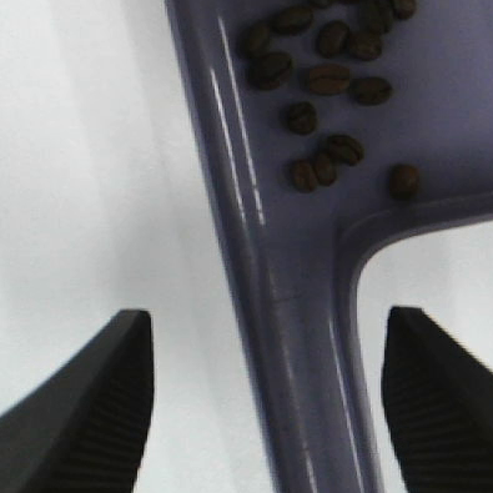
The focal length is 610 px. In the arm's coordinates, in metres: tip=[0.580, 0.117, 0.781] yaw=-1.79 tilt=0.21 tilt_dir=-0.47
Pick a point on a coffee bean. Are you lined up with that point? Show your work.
Coffee bean: at (327, 44)
Spot straight below the gripper: (253, 275)
Offset right in the picture ≈ 0.018 m
Offset up in the picture ≈ 0.063 m
Picture right, in the arm's axes = (cos(yaw), sin(yaw)) = (cos(-1.79), sin(-1.79)) = (-0.217, -0.976)
Picture up, in the arm's axes = (-sin(yaw), cos(yaw)) = (0.976, -0.217)
Move = offset right * picture right + offset up * picture up = 0.018 * (-0.217, -0.976) + 0.063 * (0.976, -0.217) = (0.058, -0.031) m
New position = tip + move = (0.580, 0.117) + (0.058, -0.031) = (0.638, 0.086) m
Distance to move = sqrt(0.058^2 + (-0.031)^2) = 0.066 m
Lined up (within 0.02 m)? 0.066 >= 0.02, so no
